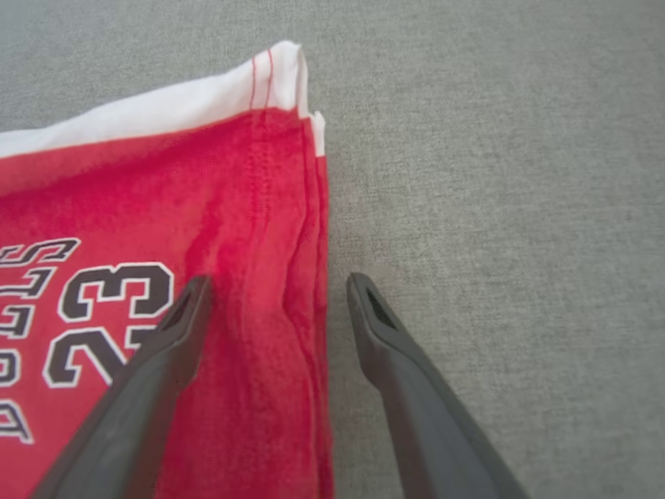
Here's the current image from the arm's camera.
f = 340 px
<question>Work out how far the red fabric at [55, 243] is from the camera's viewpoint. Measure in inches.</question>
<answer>4 inches.</answer>
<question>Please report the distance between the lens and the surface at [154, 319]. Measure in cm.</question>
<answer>9 centimeters.</answer>
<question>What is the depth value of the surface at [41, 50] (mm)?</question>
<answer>174 millimeters.</answer>
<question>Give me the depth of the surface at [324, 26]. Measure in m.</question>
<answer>0.17 meters.</answer>
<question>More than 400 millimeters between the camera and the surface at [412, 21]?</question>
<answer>No.</answer>
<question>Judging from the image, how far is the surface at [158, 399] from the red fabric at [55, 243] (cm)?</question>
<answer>8 centimeters.</answer>
